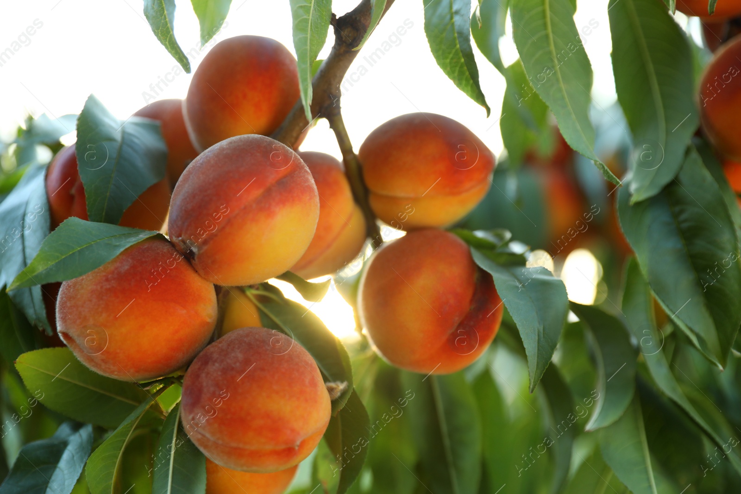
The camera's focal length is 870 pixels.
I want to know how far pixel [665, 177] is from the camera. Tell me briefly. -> 48.3 cm, roughly.
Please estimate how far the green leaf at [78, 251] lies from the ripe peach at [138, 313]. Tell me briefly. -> I'd say 3.7 cm.
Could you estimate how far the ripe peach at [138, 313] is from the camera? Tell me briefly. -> The depth is 38.2 cm.
